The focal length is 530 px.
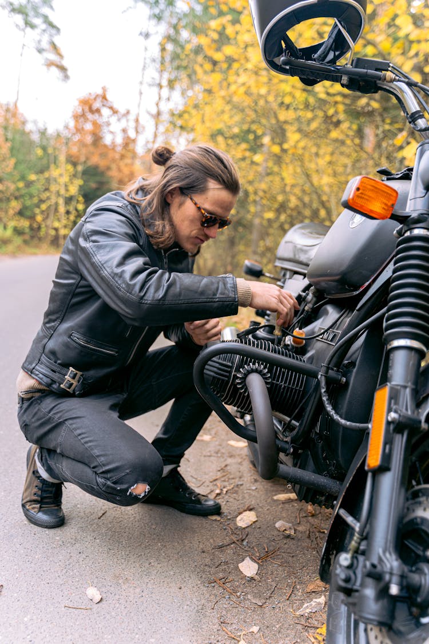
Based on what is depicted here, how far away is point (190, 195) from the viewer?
2266mm

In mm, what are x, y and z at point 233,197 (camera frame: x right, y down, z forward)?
(82, -547, 2328)

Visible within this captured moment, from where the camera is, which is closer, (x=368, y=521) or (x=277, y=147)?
(x=368, y=521)

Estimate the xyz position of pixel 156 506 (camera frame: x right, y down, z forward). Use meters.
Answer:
(-0.28, 0.90, 2.58)

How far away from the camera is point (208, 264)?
11648mm

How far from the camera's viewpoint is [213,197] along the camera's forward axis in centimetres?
226

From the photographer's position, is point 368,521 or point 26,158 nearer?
point 368,521

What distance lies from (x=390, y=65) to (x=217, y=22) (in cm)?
539

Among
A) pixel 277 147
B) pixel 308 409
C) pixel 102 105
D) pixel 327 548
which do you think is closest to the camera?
pixel 327 548

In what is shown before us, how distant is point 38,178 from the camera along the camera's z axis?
73.4ft

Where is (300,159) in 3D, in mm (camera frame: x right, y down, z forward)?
(1087, -2065, 6746)

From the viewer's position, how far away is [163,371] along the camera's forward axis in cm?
266

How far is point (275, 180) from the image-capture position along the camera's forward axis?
8094 millimetres

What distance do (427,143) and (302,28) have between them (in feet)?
12.3

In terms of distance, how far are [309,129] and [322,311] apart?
535cm

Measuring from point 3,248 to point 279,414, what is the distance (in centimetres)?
1670

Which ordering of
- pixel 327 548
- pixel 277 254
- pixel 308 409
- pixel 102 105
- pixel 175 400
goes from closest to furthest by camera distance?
pixel 327 548 < pixel 308 409 < pixel 175 400 < pixel 277 254 < pixel 102 105

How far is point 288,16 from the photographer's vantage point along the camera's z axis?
1.76 m

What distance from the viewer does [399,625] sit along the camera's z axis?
1225 mm

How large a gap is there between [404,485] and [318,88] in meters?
4.68

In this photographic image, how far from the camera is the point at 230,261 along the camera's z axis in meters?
11.4

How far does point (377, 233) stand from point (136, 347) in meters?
1.15

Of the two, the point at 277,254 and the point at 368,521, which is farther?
the point at 277,254
